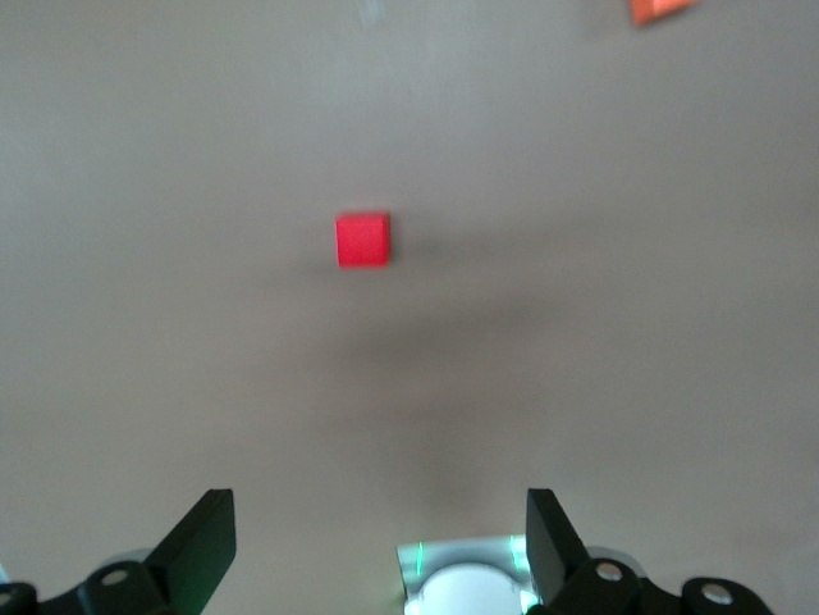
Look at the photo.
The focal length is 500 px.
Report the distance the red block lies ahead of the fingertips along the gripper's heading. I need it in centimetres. 32.0cm
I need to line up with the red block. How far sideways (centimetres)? Left 3.9cm
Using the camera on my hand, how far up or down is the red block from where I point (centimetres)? Up 10.3cm
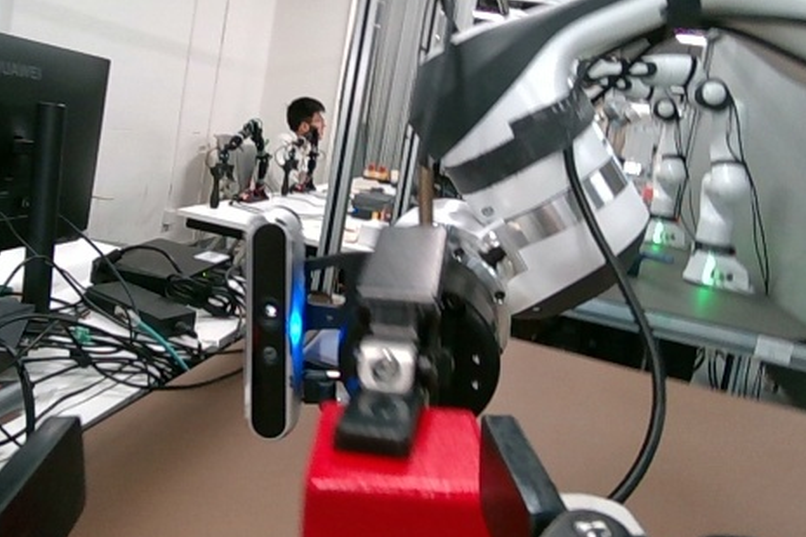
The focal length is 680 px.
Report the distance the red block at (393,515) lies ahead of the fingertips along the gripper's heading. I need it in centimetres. 4.0cm
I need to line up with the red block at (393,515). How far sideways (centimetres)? Right 3.2cm
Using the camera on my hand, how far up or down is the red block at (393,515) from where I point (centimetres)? Down 4.8cm
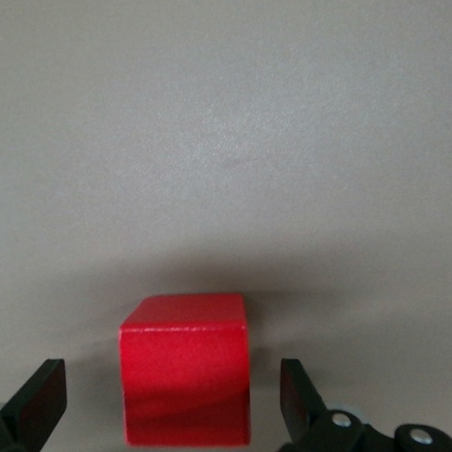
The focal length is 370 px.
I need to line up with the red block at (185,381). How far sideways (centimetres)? Right 0.7cm
